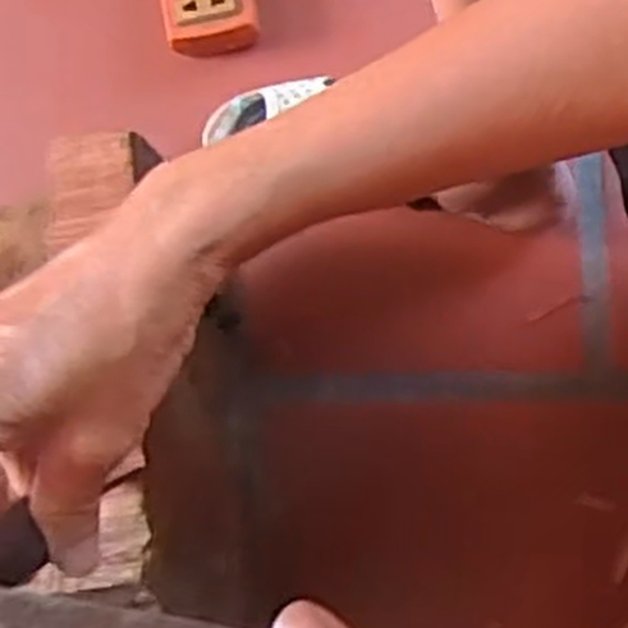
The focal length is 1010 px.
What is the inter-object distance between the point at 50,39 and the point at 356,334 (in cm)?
32.4

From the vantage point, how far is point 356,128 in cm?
32.8

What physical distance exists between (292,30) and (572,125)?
1.395 ft

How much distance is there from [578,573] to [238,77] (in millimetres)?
408

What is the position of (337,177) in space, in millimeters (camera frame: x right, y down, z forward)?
(8, -45, 330)

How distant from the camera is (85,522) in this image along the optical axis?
0.372m

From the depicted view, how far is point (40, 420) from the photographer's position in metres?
0.335

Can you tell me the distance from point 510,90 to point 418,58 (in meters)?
0.033

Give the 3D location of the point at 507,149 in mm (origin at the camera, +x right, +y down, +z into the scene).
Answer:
(65, -56, 333)

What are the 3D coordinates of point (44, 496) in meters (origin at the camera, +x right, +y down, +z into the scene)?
(-0.086, 0.058, 0.359)

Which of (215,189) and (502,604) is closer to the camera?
(215,189)

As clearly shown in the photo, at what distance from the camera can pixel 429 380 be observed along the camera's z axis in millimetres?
667

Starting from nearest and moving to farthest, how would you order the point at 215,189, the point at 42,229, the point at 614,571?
1. the point at 215,189
2. the point at 42,229
3. the point at 614,571

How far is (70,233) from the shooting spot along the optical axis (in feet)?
1.595

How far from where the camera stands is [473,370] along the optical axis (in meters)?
0.665

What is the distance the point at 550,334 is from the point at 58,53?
1.354 ft

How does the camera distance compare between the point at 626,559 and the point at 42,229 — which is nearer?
the point at 42,229

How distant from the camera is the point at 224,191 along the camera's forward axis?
33.0 cm

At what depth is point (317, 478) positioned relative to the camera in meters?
0.657

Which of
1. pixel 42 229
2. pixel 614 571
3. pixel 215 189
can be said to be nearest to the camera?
pixel 215 189

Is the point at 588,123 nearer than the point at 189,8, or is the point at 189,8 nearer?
the point at 588,123

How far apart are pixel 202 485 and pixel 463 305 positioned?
0.207 metres

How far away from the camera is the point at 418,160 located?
33.1cm
